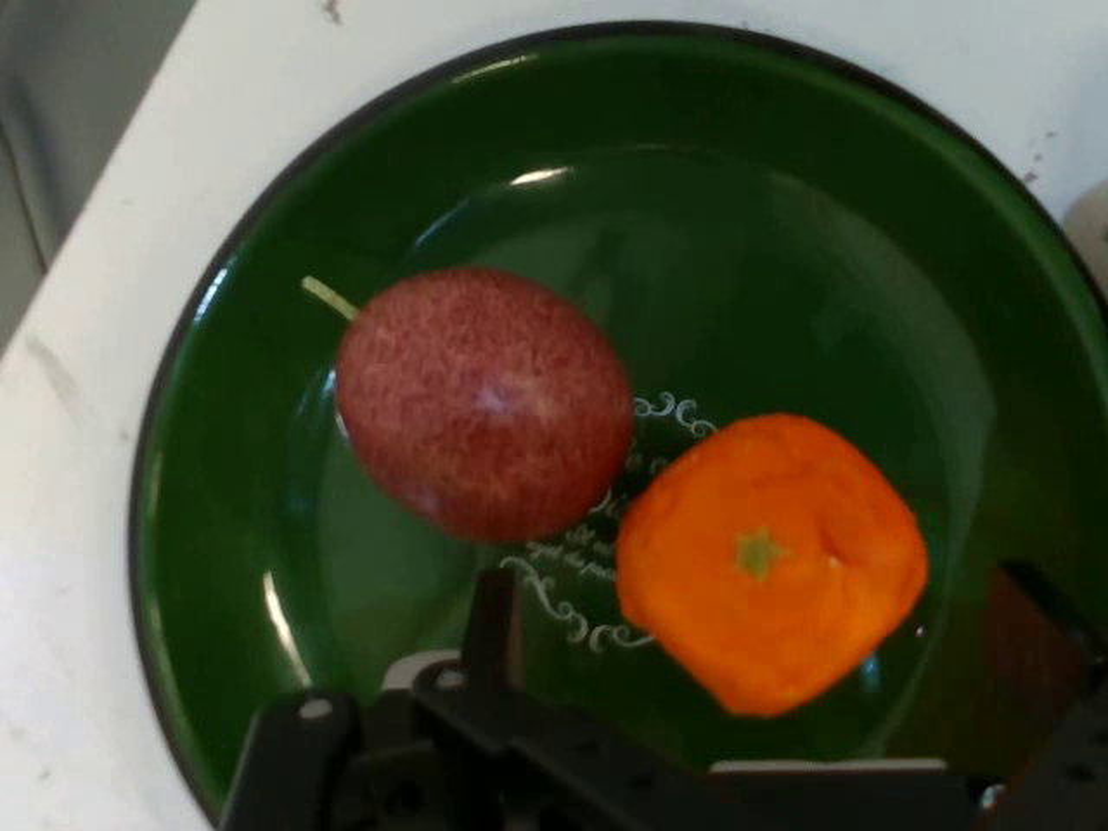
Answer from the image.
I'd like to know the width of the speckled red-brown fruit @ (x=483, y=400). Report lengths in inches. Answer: approx. 2.5in
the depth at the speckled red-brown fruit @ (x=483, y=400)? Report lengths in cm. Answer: approx. 20.5cm
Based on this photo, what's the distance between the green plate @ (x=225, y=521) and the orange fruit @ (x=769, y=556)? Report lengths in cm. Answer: approx. 13.1cm
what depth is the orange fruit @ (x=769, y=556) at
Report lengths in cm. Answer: approx. 20.3cm
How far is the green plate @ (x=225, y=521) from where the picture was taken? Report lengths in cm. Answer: approx. 25.4cm
